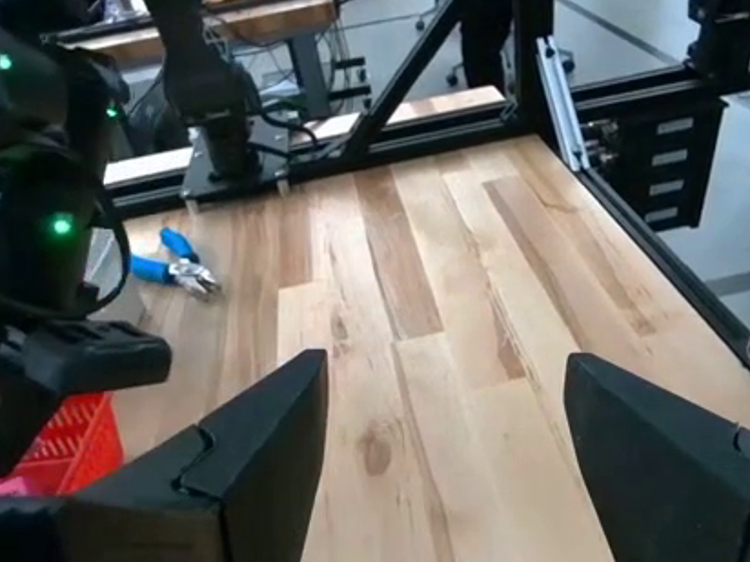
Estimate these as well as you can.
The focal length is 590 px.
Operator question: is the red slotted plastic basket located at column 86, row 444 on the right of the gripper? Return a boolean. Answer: false
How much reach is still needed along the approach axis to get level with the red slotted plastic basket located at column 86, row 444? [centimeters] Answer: 19.7 cm
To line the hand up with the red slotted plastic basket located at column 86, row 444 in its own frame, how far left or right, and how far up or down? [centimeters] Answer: left: 19.7 cm and down: 15.3 cm
